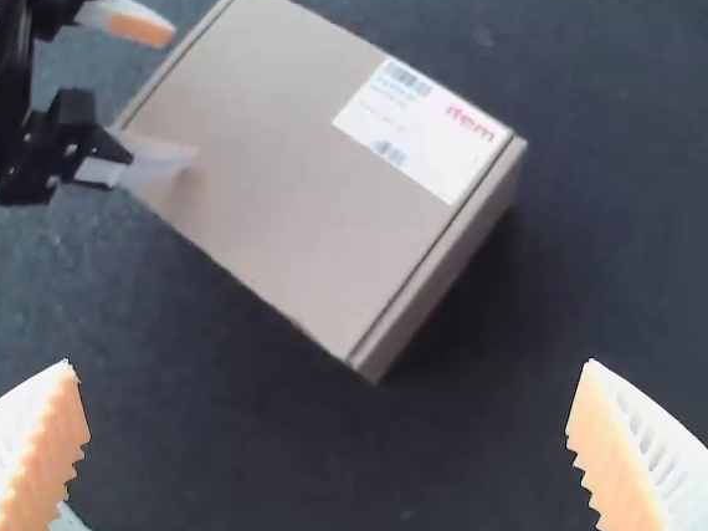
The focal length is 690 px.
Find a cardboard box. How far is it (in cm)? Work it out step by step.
Location: (344, 184)
Edge pixels: (231, 273), (393, 58)
Apparent size = √((393 - 231)² + (273 - 58)²) = 269 px
Actual size ≈ 12.7 cm
Distance = focal length × actual size / apparent size = 690 × 12.7 / 269 = 32.6 cm
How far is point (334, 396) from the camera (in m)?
0.371
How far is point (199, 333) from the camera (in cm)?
39.3
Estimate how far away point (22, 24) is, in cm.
23.9
